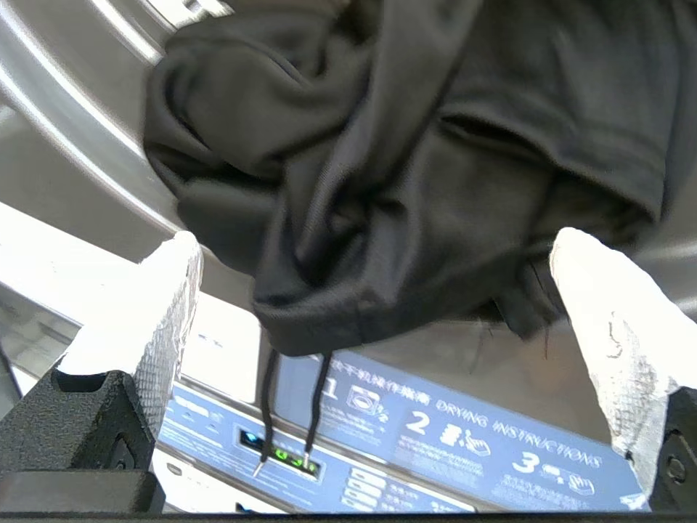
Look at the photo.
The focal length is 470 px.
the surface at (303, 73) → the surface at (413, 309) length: 10 cm.
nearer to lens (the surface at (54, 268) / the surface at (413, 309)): The surface at (413, 309).
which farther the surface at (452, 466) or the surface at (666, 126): The surface at (452, 466).
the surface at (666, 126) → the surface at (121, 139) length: 27 cm.
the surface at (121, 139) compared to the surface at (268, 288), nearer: The surface at (268, 288).
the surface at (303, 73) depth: 19 cm.
